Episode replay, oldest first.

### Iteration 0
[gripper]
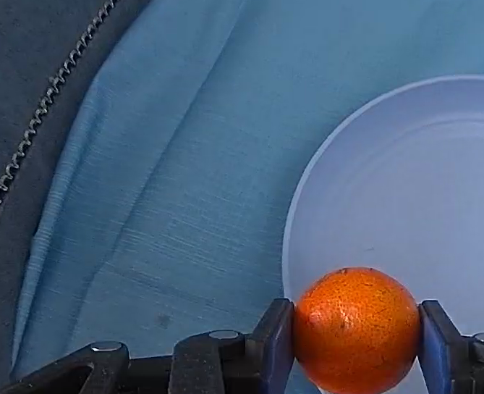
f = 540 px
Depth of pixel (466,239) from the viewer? 0.229m

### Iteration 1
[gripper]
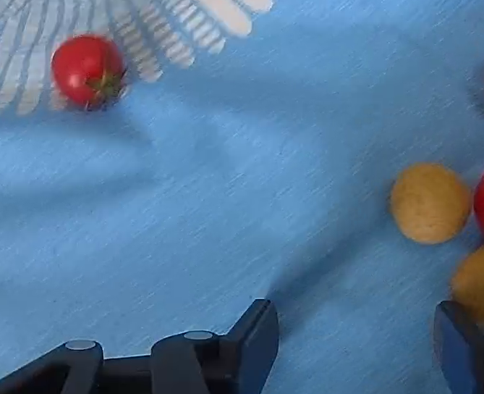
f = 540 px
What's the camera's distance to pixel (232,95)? 0.209m
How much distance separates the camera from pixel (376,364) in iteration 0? 0.121m
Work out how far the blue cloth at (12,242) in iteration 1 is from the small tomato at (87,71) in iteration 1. 0.074m
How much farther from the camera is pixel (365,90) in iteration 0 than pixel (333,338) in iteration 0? 0.153m
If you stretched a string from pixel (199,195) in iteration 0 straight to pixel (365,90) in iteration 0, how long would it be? 0.104m
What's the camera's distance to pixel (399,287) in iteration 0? 0.131m
